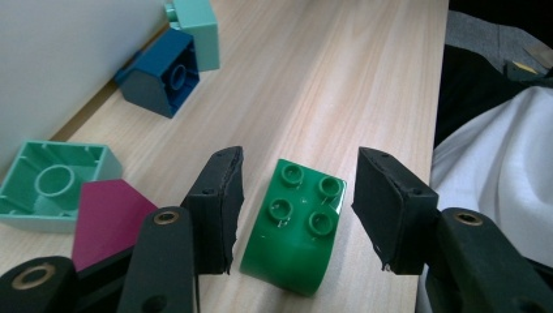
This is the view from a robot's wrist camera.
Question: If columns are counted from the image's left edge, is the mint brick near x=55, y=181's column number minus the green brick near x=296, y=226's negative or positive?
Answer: negative

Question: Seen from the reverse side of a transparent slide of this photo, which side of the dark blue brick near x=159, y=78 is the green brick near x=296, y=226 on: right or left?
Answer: left

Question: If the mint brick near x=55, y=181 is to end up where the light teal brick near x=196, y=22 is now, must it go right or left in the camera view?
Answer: right

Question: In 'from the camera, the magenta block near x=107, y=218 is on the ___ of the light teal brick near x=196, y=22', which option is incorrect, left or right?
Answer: right

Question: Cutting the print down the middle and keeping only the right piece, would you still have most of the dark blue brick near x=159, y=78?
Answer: no

